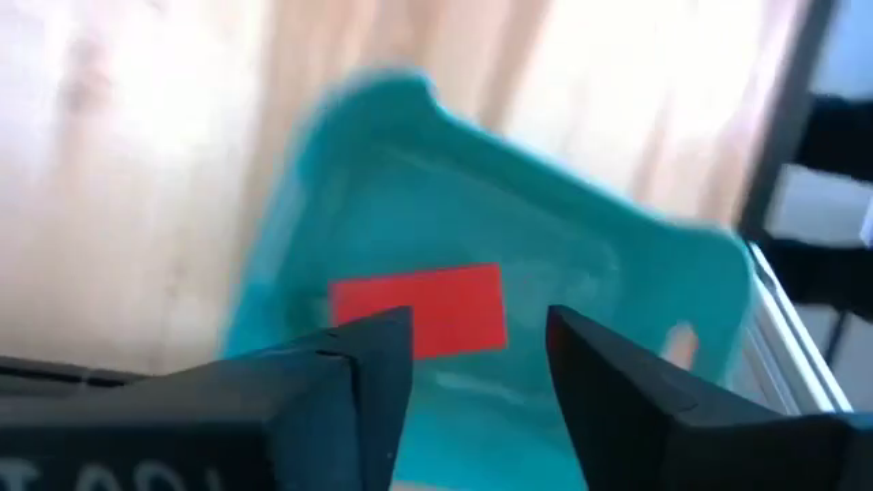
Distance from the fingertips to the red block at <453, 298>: 56 millimetres.
